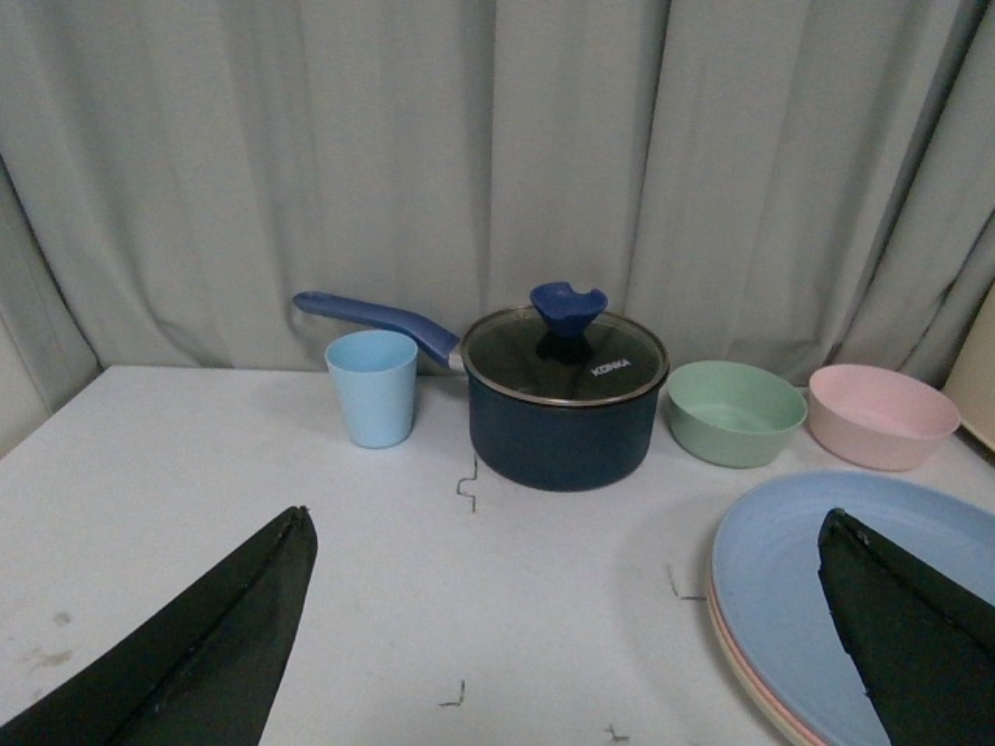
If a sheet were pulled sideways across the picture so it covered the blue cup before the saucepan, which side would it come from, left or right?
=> Left
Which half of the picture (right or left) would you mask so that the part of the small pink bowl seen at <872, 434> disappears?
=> Right
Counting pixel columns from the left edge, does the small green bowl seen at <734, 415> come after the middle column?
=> Yes
